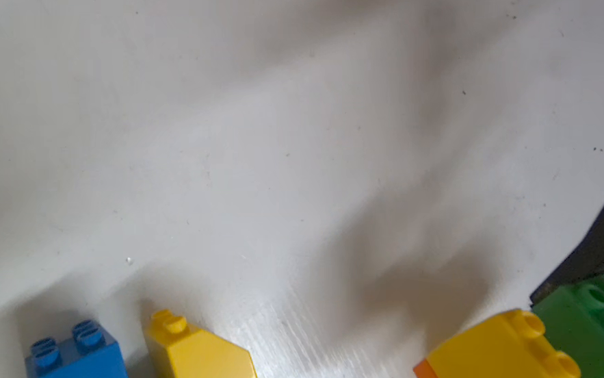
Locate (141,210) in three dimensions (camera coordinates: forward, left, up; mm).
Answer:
(191, 70, -9)

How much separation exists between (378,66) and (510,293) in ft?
0.513

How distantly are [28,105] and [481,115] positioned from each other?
272 mm

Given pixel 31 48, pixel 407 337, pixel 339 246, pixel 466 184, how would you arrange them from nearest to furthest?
pixel 31 48 → pixel 339 246 → pixel 407 337 → pixel 466 184

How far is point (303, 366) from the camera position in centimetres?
23.4

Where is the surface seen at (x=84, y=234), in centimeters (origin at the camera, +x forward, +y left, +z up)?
(17.6, 9.0, -1.8)

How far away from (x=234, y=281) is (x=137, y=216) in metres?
0.055

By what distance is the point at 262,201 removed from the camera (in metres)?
0.227

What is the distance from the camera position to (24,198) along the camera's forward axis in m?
0.162

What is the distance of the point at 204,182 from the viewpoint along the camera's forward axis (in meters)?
0.209

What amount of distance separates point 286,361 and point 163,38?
0.156 m

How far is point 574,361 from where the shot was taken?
0.230 m

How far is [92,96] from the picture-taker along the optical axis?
0.181 m

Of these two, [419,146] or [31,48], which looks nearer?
[31,48]

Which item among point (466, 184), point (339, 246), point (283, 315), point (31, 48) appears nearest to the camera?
point (31, 48)

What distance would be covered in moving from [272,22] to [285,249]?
109mm

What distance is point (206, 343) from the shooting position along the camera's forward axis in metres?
0.172

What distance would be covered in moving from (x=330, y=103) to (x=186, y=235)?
105 millimetres

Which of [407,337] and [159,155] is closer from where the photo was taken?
[159,155]

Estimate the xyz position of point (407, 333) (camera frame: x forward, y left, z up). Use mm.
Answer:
(274, -52, -72)

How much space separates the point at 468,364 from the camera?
22.2 centimetres

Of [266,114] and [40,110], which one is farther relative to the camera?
[266,114]

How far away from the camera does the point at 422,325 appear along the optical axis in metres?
0.281
